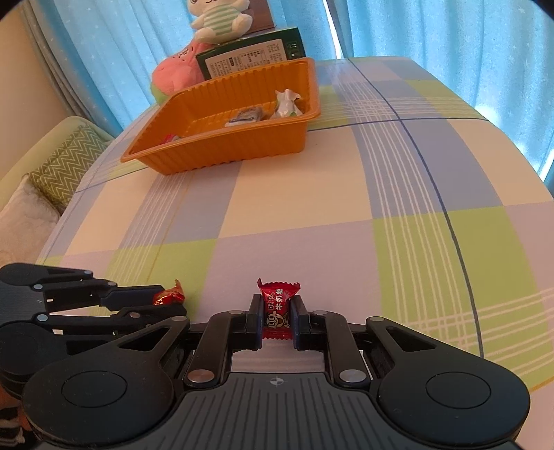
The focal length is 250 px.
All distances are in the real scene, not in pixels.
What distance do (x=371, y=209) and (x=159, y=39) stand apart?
969 millimetres

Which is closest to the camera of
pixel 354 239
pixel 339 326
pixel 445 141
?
pixel 339 326

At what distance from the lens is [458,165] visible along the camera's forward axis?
22.9cm

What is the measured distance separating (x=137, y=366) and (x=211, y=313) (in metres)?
0.148

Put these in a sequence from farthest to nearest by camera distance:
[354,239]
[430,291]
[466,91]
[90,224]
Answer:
[466,91] → [90,224] → [354,239] → [430,291]

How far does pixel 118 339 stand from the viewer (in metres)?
0.067

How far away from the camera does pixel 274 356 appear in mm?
167

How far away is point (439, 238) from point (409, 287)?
5.6 cm

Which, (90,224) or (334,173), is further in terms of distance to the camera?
(90,224)

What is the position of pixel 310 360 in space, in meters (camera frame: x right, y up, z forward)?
(0.023, -0.082, 0.160)

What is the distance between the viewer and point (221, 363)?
0.062m

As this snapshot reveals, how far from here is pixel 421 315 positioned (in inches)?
6.15

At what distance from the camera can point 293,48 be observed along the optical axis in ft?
1.239

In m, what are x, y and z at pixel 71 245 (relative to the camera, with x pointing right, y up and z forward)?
(-0.332, -0.010, 0.325)

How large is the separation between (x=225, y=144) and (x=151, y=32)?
0.841m

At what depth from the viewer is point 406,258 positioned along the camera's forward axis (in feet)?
0.611

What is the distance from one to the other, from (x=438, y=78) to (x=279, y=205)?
2.320 ft

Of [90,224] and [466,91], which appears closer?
[90,224]

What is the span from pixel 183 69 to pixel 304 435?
63.1 cm

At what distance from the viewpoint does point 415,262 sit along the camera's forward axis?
182 mm

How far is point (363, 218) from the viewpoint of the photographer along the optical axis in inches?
8.70

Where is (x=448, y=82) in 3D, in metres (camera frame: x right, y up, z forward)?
(0.506, 0.462, 0.531)

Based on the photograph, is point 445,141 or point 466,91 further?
point 466,91
